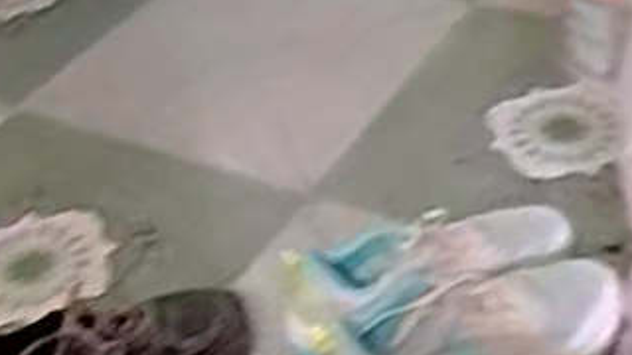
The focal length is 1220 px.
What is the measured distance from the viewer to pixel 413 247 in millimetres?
1120

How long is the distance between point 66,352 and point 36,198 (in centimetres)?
35.1

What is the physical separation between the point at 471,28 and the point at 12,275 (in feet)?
2.07

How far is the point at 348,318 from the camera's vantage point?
109.4 cm

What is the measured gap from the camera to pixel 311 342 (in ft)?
3.56

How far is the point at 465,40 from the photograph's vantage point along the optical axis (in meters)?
1.56

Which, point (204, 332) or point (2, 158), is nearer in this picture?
point (204, 332)

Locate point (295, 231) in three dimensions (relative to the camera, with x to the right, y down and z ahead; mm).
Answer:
(-21, 57, 1289)

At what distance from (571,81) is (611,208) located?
214 millimetres

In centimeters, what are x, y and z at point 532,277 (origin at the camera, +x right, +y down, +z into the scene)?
(20.2, 9.3, 113.2)

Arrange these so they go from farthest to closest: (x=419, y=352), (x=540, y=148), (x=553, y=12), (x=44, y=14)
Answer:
(x=44, y=14) → (x=553, y=12) → (x=540, y=148) → (x=419, y=352)

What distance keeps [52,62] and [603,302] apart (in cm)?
92.2

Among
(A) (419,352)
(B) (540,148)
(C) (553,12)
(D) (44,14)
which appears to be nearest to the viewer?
(A) (419,352)

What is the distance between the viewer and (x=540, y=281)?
1126mm

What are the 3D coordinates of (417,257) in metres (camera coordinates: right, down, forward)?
(0.093, 0.073, 1.115)

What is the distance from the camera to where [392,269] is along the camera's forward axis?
1111 millimetres

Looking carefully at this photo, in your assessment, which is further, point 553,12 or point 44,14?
point 44,14

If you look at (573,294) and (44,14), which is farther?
(44,14)

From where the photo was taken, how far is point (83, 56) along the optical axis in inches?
68.32

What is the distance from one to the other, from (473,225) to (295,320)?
8.21 inches

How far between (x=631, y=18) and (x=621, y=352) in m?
0.31

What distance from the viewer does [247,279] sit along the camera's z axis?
1261 millimetres

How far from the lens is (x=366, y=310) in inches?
42.94
